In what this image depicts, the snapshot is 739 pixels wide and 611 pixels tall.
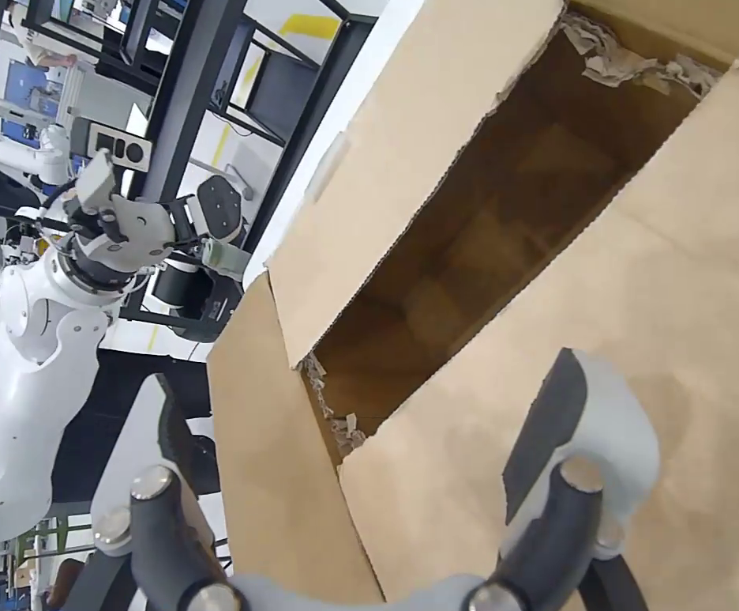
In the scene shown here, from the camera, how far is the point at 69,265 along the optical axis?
1.133ft

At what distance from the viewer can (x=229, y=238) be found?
36.6 cm

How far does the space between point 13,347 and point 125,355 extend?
1.665ft

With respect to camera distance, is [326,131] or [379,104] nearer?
[379,104]

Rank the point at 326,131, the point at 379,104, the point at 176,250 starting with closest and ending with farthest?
the point at 379,104 → the point at 176,250 → the point at 326,131

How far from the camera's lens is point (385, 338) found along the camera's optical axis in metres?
0.35

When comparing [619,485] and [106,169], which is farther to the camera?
[106,169]

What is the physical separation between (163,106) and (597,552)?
97.4 centimetres

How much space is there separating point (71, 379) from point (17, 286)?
0.394ft

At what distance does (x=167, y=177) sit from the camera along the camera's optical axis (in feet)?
2.20

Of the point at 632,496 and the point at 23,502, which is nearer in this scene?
the point at 632,496

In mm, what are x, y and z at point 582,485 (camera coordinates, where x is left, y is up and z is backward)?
(-41, -35, -69)

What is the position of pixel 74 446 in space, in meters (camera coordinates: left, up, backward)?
(0.568, -0.273, -0.715)

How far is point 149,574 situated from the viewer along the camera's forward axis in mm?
62

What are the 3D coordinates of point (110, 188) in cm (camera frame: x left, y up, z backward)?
(19.2, 8.6, -28.9)

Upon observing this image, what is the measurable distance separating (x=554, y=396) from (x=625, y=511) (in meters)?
0.03

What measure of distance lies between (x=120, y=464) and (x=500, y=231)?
0.32 metres

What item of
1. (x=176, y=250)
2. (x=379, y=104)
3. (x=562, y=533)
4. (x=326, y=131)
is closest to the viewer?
(x=562, y=533)

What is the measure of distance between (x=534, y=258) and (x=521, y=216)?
39mm

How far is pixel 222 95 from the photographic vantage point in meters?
1.46

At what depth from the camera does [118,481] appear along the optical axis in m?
0.08

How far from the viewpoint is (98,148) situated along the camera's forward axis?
353 millimetres

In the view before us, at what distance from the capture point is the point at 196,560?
0.06 metres
